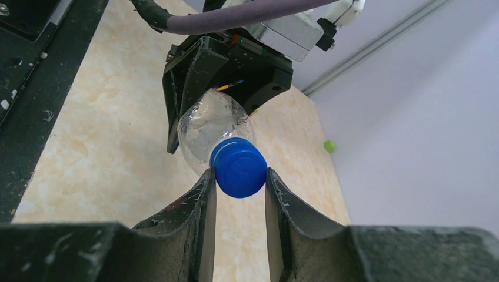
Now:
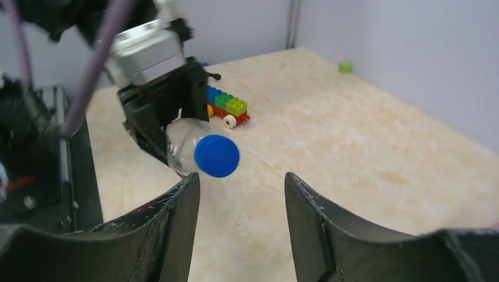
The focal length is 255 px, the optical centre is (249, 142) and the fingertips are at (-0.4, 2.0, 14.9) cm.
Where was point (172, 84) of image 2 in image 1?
[255, 62]
